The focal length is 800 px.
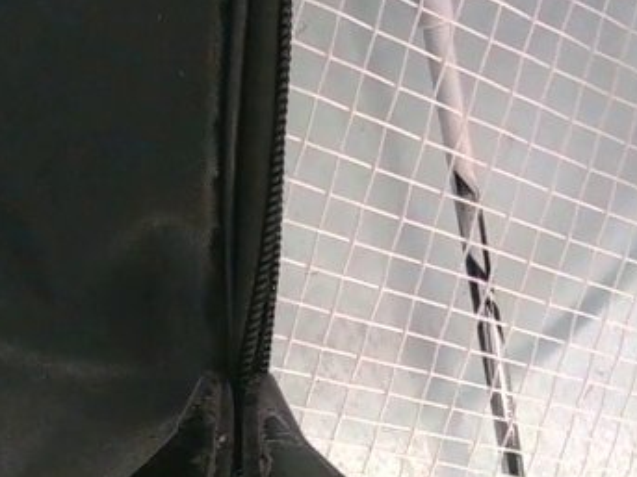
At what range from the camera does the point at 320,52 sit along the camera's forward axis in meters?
0.216

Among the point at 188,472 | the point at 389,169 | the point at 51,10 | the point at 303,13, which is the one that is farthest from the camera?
the point at 389,169

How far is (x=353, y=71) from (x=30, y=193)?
0.094 m

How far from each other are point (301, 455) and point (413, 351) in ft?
0.501

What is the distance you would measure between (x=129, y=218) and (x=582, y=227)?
0.162 metres

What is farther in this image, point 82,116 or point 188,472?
point 82,116

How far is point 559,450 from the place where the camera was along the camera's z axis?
0.291 m

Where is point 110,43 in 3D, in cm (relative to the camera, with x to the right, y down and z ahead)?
(-4.5, -4.2, 17.3)

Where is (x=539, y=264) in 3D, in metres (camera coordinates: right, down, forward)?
(0.072, 0.009, 0.269)

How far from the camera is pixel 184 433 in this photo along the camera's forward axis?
10.7cm

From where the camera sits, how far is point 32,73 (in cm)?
17.0

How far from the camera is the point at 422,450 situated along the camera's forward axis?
25.9cm

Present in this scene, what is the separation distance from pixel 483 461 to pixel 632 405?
71 mm

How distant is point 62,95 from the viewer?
0.565 feet

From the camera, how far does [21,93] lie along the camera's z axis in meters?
0.170

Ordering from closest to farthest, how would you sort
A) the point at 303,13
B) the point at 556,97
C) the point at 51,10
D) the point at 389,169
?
the point at 51,10, the point at 303,13, the point at 389,169, the point at 556,97

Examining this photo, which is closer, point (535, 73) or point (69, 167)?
point (69, 167)

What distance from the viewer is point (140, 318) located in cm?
18.2

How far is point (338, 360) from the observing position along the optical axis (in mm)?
236

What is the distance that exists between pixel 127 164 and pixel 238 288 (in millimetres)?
46

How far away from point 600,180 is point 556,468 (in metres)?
0.104

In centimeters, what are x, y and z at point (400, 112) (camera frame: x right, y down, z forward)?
(2.2, -3.5, 23.1)

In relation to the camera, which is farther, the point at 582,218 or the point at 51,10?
the point at 582,218
